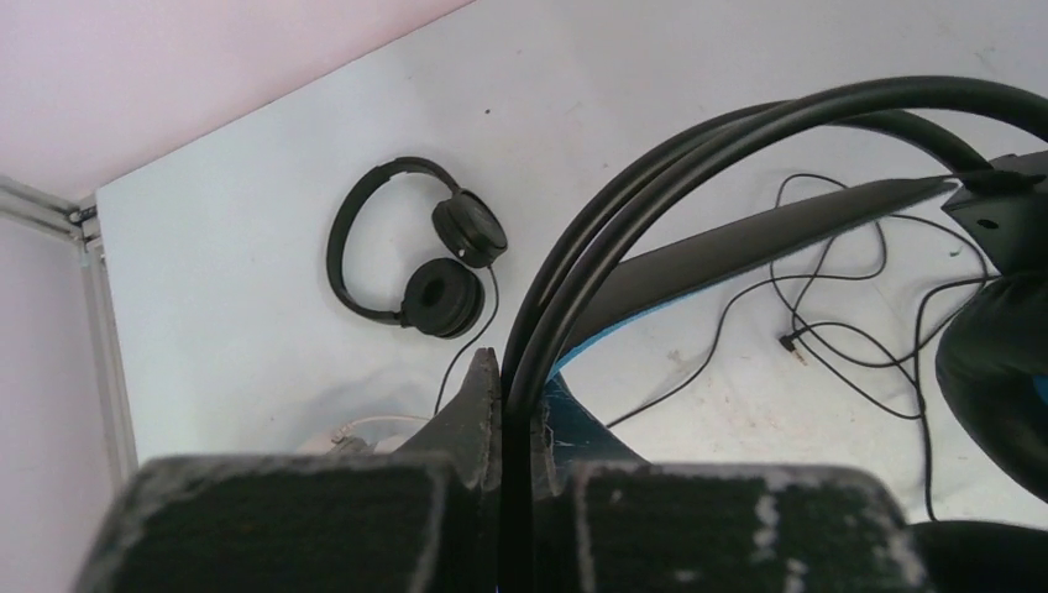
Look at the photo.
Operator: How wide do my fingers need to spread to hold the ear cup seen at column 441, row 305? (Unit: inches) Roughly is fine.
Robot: The breadth of the ear cup seen at column 441, row 305 is about 3in.
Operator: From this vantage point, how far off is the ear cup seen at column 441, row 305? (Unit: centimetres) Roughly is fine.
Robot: The range from the camera to the ear cup seen at column 441, row 305 is 44cm.
